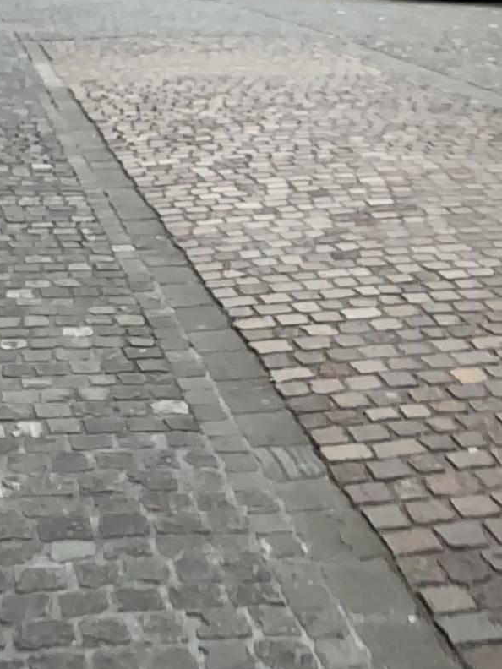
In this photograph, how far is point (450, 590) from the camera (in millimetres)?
2684

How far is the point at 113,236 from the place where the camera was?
4.95 metres

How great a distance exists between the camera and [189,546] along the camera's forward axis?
279cm

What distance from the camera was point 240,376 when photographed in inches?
148

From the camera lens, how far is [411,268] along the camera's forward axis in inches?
185

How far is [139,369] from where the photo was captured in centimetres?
376

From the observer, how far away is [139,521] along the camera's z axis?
9.46 ft
